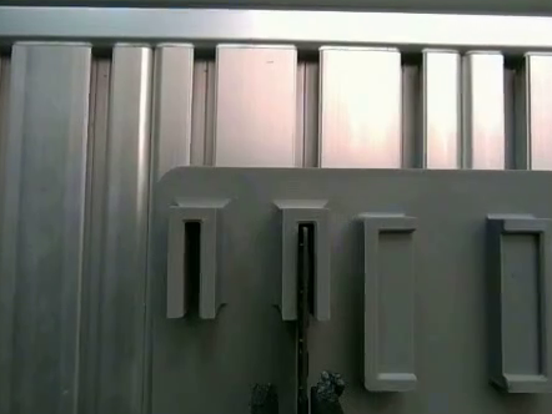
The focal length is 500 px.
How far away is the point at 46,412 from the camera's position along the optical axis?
0.595ft

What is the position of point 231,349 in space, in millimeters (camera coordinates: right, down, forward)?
(-16, 51, 181)

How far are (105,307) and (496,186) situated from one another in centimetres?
15.0

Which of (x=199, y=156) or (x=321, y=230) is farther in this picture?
(x=199, y=156)

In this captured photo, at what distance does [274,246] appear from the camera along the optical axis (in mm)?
180

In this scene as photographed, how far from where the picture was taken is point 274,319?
7.13 inches

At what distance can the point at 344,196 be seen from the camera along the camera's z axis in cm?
18.1

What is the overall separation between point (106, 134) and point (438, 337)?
0.470 feet

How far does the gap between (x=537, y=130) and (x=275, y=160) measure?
0.101m

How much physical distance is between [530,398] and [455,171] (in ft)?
0.285

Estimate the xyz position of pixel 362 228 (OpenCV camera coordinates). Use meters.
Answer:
(0.030, 0.007, 0.173)

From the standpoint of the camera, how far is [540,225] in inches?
6.90

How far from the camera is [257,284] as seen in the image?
180 millimetres

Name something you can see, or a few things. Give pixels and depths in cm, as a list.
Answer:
- slotted grey holder block (301, 248): 16.2 cm

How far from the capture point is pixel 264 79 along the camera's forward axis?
18.5 cm

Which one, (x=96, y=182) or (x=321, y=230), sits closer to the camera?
(x=321, y=230)

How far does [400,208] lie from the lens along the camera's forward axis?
182mm
